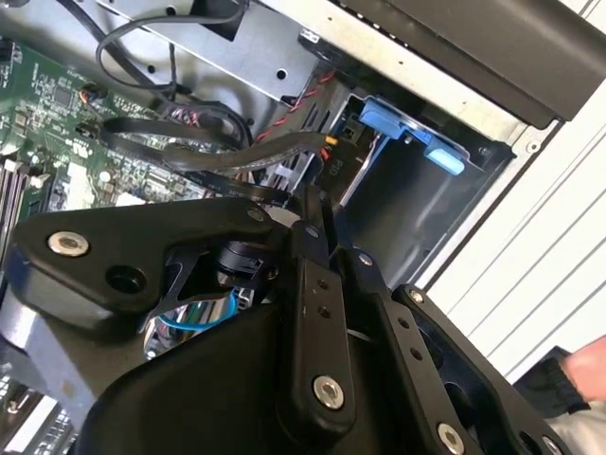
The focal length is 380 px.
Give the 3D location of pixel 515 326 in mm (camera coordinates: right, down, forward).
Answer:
(223, 105, 388)

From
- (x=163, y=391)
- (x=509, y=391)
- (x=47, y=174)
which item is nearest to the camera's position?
(x=163, y=391)

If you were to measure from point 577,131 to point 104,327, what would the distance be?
0.359 m

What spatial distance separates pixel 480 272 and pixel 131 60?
352 mm

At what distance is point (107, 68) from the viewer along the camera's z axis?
10.97 inches

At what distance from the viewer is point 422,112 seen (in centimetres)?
14.9

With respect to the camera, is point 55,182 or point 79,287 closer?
point 79,287

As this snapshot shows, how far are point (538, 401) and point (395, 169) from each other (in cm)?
49.6

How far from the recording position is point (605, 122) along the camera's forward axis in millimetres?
295

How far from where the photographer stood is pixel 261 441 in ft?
0.199

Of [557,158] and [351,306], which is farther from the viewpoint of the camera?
[557,158]

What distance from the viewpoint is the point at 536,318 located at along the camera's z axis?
38.4 centimetres

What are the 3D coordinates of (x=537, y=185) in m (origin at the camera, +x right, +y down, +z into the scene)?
(0.203, -0.035, 0.320)

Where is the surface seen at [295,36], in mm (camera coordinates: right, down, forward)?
(-3, -95, 187)

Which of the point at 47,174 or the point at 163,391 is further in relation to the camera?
the point at 47,174

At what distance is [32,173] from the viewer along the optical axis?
11.30 inches

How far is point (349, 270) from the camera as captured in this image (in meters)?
0.117

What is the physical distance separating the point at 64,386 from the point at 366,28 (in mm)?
128

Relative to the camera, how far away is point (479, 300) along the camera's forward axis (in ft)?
1.223

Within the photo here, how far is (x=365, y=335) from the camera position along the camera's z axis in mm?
96

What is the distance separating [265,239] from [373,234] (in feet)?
0.464

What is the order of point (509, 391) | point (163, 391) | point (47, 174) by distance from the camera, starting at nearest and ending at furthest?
point (163, 391) < point (509, 391) < point (47, 174)

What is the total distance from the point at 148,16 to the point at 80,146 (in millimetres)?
151
